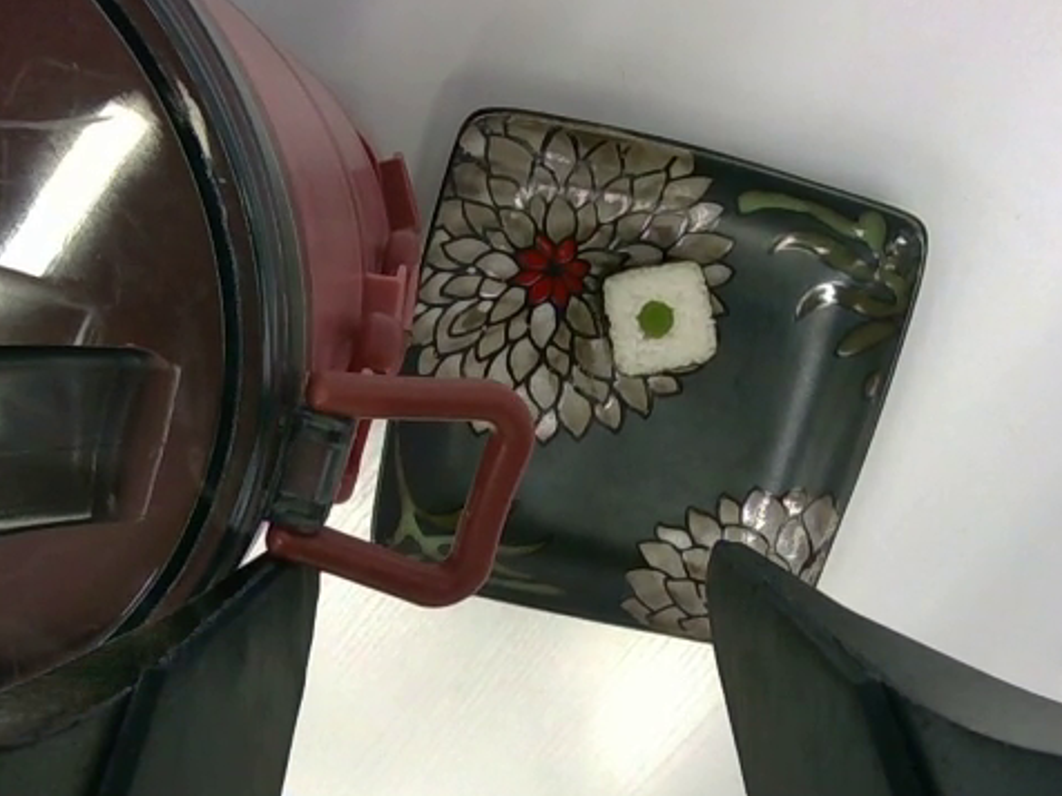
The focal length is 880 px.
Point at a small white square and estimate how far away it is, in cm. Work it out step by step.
Pixel: (657, 304)
Edges: (652, 266), (669, 371)
Size in pixels = √((669 - 652)² + (371 - 266)²) = 106 px
Real size ≈ 4.1 cm
Distance from the camera = focal length · real size / size in pixels = 880 · 4.1 / 106 = 34.0 cm
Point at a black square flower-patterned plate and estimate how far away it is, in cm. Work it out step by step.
Pixel: (741, 447)
Edges: (581, 613), (701, 153)
Size in pixels = √((701 - 581)² + (613 - 153)²) = 475 px
Real size ≈ 19.3 cm
Distance from the camera = focal length · real size / size in pixels = 880 · 19.3 / 475 = 35.8 cm
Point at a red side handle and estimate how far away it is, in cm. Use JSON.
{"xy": [445, 583], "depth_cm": 14.1}
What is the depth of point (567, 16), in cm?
33.5
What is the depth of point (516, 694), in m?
0.409
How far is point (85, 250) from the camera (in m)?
0.116
